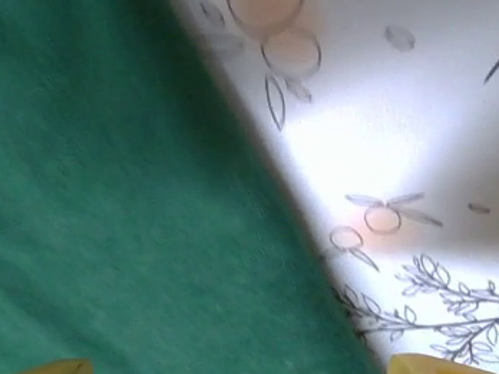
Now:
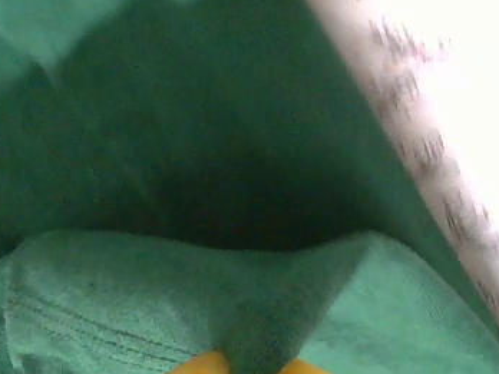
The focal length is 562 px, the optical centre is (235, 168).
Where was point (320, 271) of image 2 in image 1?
moved
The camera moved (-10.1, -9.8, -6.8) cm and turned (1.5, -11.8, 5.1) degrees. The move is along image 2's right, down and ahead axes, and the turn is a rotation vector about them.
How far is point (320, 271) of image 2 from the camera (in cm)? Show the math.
Same point in image 1: it moved, so can't triangulate
Estimated depth ~ 11.3 cm
